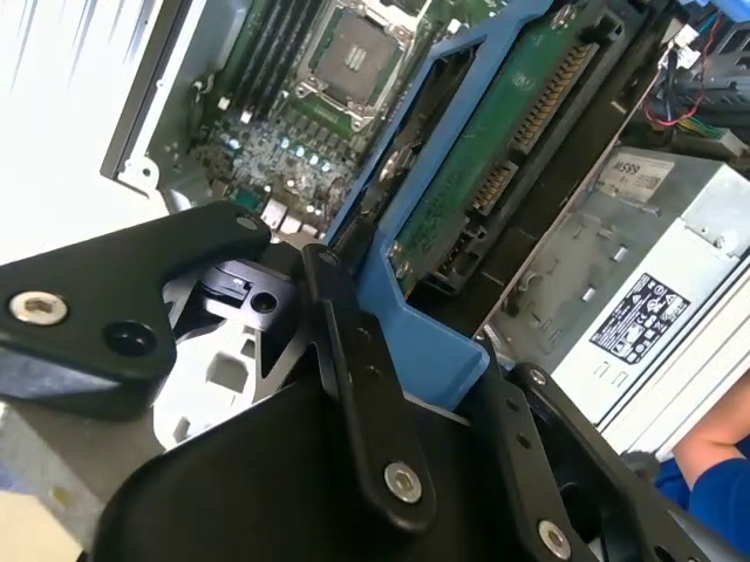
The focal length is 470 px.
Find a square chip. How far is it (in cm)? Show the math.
Pixel: (360, 57)
Edge pixels: (336, 98), (375, 26)
Size in the image = sqrt((375 - 336)**2 + (98 - 26)**2) = 82 px
Physical size ~ 6.8 cm
Depth = focal length * physical size / size in the image = 470 * 6.8 / 82 = 39.0 cm
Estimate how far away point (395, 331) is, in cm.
11.2
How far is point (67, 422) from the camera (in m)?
0.063
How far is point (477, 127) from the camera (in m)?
0.128
